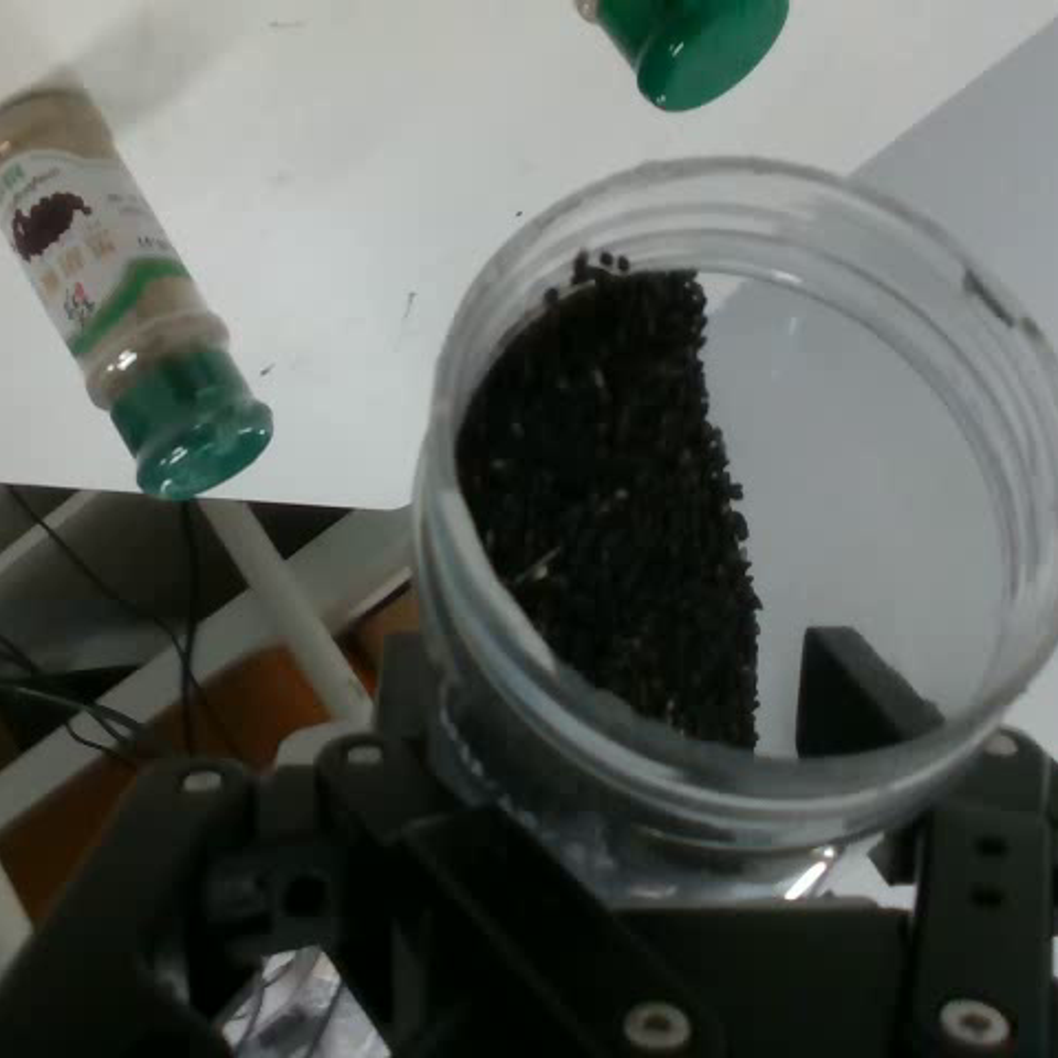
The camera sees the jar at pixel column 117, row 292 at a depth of 0.326 m.
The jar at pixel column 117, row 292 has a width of 0.035 m.
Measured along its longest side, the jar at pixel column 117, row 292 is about 0.109 m.
